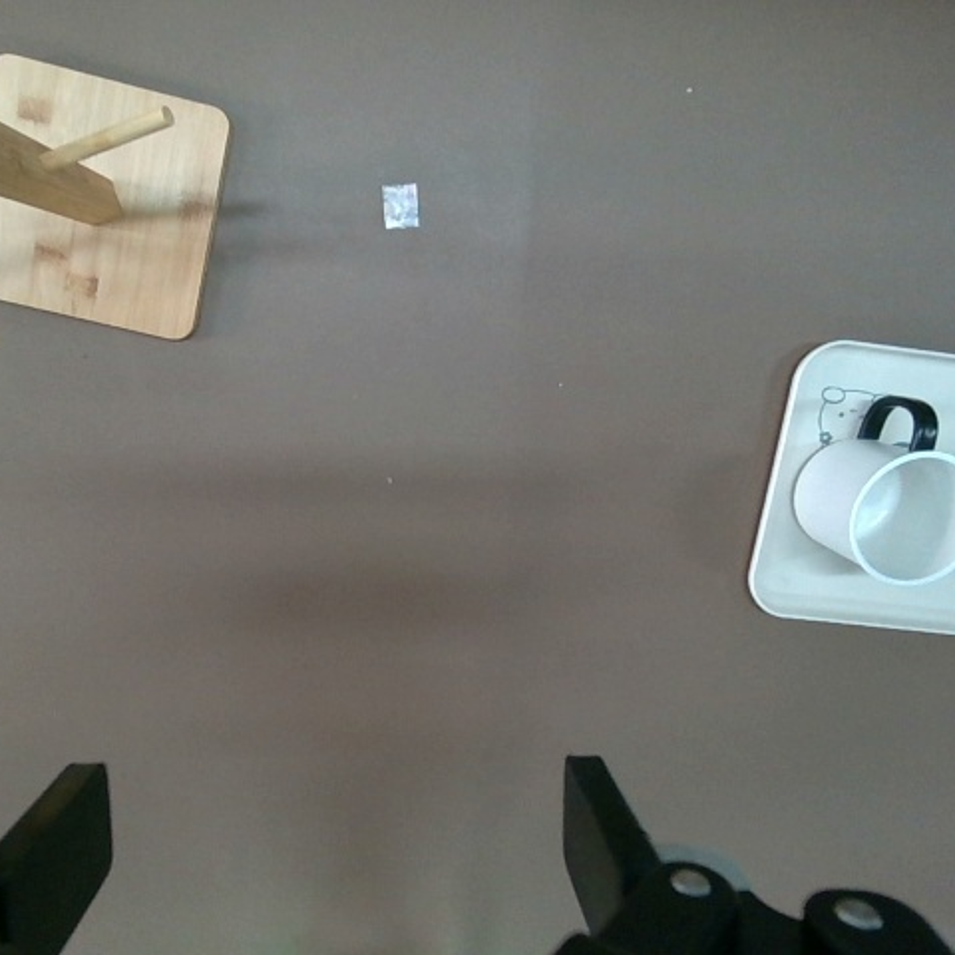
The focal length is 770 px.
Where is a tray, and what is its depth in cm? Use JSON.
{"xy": [802, 581], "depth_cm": 60.9}
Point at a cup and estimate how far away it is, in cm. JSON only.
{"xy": [894, 508], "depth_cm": 60.1}
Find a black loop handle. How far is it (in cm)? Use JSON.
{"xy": [922, 412], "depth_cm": 52.0}
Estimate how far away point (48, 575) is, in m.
0.589
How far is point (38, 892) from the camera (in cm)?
11.9
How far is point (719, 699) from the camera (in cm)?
63.1
